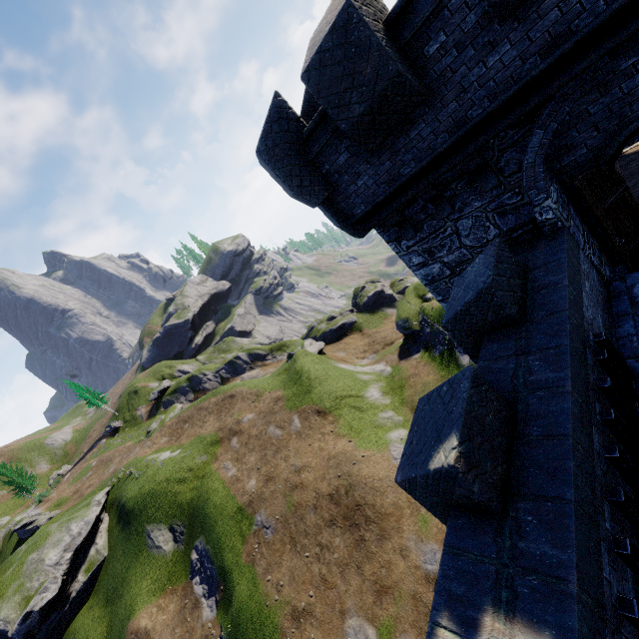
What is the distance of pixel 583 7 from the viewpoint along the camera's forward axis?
161 inches

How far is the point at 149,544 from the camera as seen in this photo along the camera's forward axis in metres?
29.0

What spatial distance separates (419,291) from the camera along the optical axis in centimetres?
3588

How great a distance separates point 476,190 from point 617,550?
6040 millimetres

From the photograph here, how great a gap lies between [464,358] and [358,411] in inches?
381

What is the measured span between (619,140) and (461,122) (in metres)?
3.02

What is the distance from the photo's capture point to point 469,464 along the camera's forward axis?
11.1ft

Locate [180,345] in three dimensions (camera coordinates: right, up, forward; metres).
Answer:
(-30.03, -5.70, 68.88)

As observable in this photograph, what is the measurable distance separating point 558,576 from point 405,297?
1394 inches

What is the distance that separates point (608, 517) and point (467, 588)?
1.75m

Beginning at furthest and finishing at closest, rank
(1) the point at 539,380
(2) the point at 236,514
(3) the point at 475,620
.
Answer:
1. (2) the point at 236,514
2. (1) the point at 539,380
3. (3) the point at 475,620

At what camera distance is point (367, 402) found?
2872 cm

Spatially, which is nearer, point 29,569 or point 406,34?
point 406,34

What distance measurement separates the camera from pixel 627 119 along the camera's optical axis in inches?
223

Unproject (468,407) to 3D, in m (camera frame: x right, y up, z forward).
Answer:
(1.71, -1.01, 3.66)

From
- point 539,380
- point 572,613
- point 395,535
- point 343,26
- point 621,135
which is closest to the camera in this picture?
point 572,613

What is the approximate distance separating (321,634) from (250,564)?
7.19m

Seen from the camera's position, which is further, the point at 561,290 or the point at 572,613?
the point at 561,290

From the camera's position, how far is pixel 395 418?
25.9 m

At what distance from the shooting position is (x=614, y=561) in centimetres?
325

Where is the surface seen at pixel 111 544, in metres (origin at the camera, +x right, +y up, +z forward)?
(-20.74, -22.43, 31.83)

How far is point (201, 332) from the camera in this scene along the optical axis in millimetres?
71000
